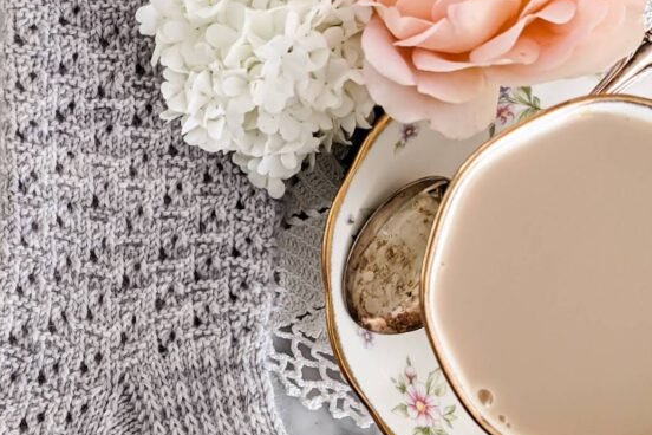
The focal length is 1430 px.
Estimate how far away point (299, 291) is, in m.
0.423
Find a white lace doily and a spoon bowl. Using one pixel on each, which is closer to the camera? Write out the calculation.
White lace doily: pixel (326, 175), depth ≈ 42.2 cm
Spoon bowl: pixel (392, 259), depth ≈ 37.5 cm
Compare the depths: 37.5 < 42.2
Closer to the camera: spoon bowl
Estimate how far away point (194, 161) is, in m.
0.414
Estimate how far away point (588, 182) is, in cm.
34.5
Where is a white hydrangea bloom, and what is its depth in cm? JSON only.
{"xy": [255, 50], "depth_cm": 37.1}
